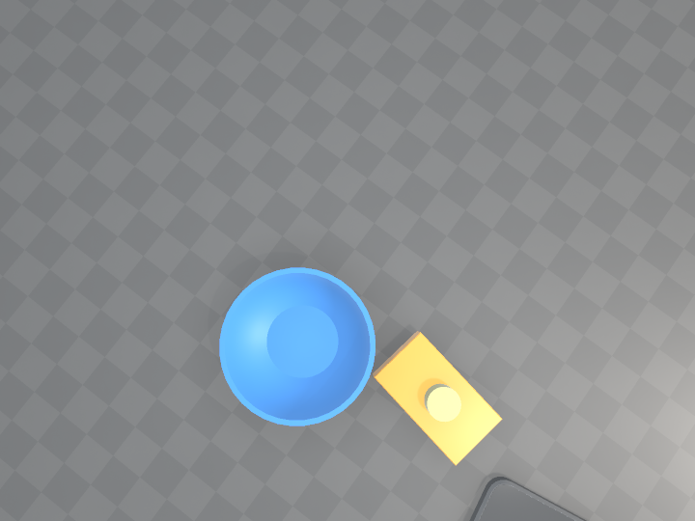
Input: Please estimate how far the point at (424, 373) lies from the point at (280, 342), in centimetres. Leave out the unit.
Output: 8.9
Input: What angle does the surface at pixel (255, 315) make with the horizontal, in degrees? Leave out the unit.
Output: 53
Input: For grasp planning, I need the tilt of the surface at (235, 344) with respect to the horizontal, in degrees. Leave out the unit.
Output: 66
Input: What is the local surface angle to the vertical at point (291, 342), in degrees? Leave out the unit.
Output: 90
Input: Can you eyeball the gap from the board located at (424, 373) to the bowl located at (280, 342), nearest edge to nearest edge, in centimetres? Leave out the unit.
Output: 1.1
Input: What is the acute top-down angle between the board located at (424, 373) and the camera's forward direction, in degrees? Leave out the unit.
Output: 44
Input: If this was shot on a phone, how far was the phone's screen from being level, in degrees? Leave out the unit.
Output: 6
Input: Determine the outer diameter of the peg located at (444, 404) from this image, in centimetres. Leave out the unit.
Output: 1.9
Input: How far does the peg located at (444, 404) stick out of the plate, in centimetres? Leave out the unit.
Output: 1.0
